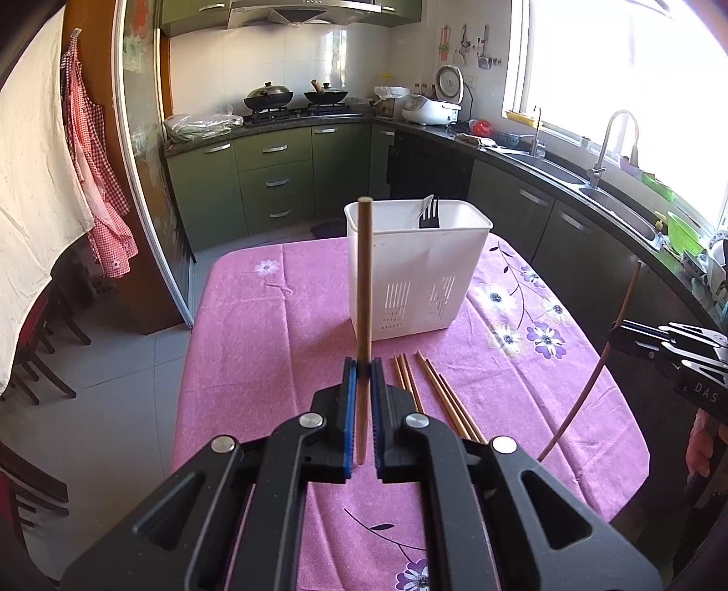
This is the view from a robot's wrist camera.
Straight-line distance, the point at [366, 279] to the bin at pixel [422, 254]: 0.163 m.
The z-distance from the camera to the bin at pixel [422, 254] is 0.259 m.
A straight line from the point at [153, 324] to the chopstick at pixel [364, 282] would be 1.520 m long.
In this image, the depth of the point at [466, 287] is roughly 0.311 m.
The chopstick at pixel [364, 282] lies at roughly 0.111 m from the camera.
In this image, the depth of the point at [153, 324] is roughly 1.163 m.
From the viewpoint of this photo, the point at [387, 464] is 0.065 m away.
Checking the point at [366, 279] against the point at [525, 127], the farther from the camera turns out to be the point at [525, 127].
